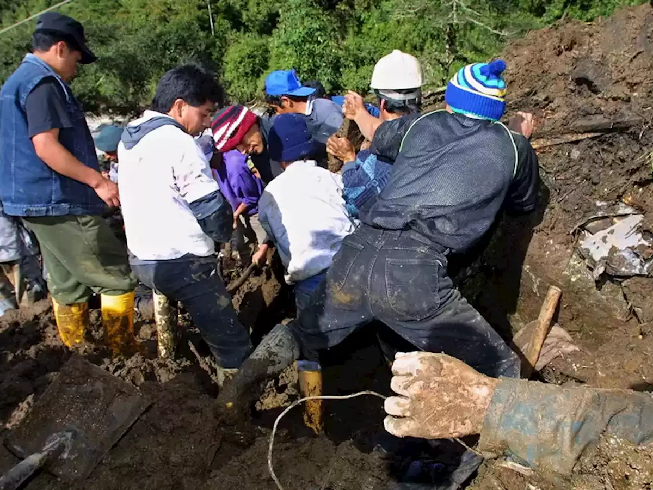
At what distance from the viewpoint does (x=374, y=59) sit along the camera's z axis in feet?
56.0

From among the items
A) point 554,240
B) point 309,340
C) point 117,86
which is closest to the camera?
point 309,340

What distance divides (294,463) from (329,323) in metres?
0.73

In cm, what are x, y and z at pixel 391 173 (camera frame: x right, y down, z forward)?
(35, -38, 280)

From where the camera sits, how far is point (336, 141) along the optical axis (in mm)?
3539

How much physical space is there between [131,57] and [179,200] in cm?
1562

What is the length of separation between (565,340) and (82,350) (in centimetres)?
313

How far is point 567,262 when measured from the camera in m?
3.50

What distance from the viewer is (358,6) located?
19237mm

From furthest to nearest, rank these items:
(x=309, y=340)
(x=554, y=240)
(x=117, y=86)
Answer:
(x=117, y=86) > (x=554, y=240) > (x=309, y=340)

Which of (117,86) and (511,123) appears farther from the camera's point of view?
(117,86)

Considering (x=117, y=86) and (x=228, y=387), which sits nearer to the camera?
(x=228, y=387)

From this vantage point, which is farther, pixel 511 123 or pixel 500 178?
pixel 511 123

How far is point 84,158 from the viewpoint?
312 centimetres

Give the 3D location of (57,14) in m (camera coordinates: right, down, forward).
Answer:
(-1.56, -1.33, 3.03)

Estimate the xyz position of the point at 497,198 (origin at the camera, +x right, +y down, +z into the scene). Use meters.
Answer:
(0.84, -0.23, 2.60)

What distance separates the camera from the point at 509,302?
3.86m

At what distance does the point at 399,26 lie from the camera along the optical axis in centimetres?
1758

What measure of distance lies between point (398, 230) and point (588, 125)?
5.73 ft

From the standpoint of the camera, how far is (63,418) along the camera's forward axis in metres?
2.72

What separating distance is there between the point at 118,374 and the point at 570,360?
284 centimetres

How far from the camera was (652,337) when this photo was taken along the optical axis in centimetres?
319

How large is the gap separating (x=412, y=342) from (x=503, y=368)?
0.46 m
